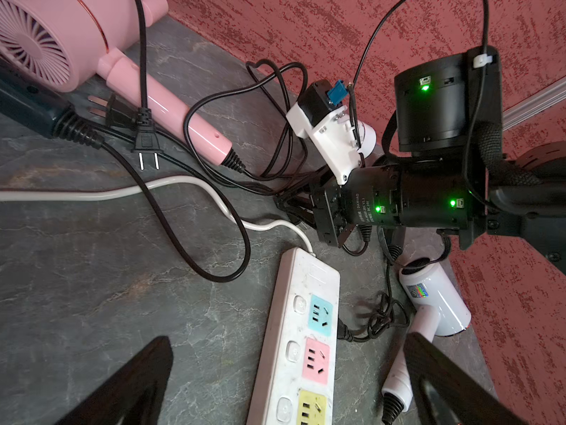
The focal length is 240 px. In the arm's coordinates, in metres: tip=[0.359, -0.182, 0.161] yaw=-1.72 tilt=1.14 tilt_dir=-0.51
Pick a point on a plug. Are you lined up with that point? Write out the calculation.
Plug: at (147, 145)
Going straight down, the gripper lands at: (177, 356)
Offset right in the image ~ -0.071 m
Offset up in the image ~ 0.162 m
Image right, in the arm's axes = (cos(yaw), sin(yaw)) = (cos(-1.72), sin(-1.72)) = (-0.149, -0.989)
Image up, in the arm's axes = (-sin(yaw), cos(yaw)) = (0.989, -0.149)
Move = offset right * image right + offset up * image up = -0.071 * (-0.149, -0.989) + 0.162 * (0.989, -0.149) = (0.171, 0.046) m
Target = tip + move = (0.359, -0.182) + (0.171, 0.046) = (0.530, -0.136) m
Length of the move = sqrt(0.171**2 + 0.046**2) = 0.177 m
Lined up (within 0.02 m)? 0.177 >= 0.02, so no
